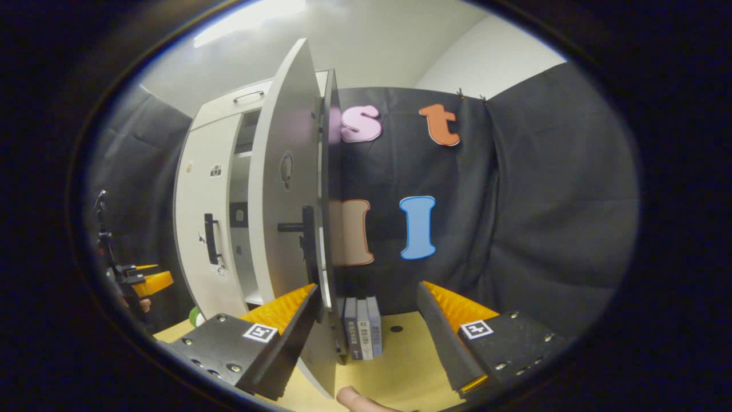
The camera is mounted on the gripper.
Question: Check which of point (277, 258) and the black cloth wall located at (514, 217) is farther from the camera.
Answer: black cloth wall located at (514, 217)

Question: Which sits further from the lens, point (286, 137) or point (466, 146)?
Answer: point (466, 146)

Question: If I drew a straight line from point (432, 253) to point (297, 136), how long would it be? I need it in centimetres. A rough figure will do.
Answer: 73

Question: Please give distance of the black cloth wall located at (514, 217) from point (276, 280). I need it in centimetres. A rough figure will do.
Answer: 87

